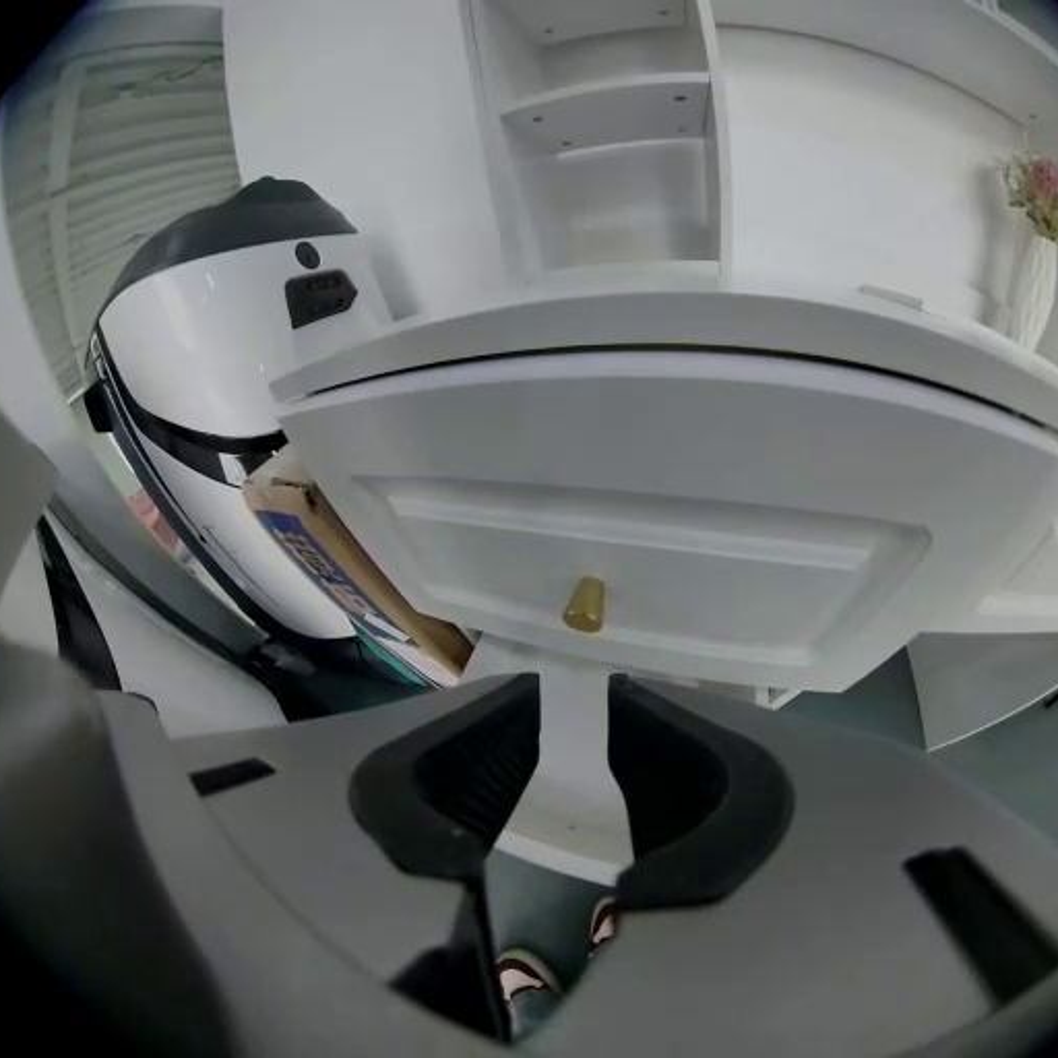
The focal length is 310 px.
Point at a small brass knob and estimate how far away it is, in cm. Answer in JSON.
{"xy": [583, 604], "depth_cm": 14.7}
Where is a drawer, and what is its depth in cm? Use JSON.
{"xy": [608, 556], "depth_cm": 14.5}
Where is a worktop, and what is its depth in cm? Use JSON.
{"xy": [730, 341], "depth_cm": 7.4}
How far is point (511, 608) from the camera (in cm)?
21.7
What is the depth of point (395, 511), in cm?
17.2
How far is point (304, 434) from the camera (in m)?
0.145
